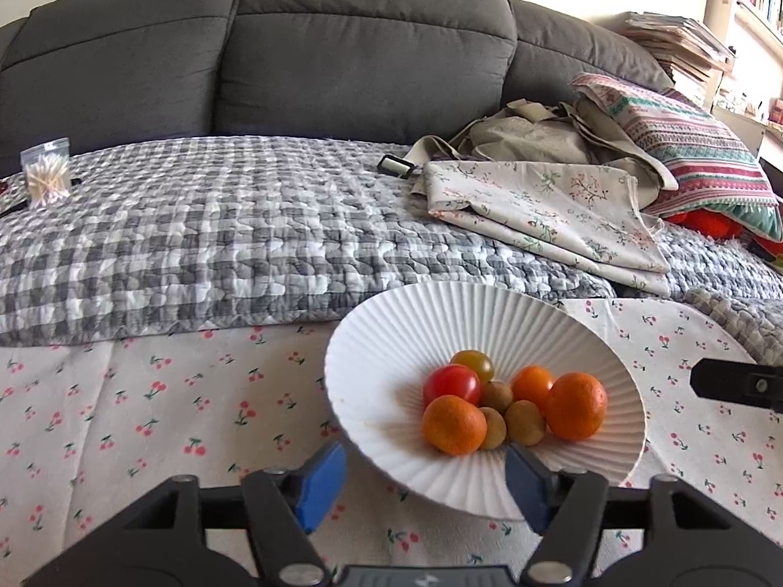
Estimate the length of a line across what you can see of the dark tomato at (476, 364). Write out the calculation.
Actual span ≈ 3.0 cm
Edge pixels: (458, 352), (493, 375)
Span in pixels = √((493 - 458)² + (375 - 352)²) = 42 px
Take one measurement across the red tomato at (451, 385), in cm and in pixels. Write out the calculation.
Actual span ≈ 3.7 cm
Edge pixels: (423, 386), (481, 384)
Span in pixels = √((481 - 423)² + (386 - 384)²) = 58 px
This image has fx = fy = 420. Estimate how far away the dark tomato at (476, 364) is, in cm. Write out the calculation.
Depth = focal length · actual span / span in pixels = 420 · 3.0 / 42 = 30.0 cm
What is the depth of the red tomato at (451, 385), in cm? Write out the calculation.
Depth = focal length · actual span / span in pixels = 420 · 3.7 / 58 = 26.8 cm
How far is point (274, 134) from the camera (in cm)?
67.5
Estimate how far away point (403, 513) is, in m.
0.223
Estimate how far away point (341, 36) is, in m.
0.630
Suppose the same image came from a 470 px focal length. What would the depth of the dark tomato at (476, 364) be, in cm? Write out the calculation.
Depth = focal length · actual span / span in pixels = 470 · 3.0 / 42 = 33.6 cm
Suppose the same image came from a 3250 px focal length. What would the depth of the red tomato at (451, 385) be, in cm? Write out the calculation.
Depth = focal length · actual span / span in pixels = 3250 · 3.7 / 58 = 207.3 cm
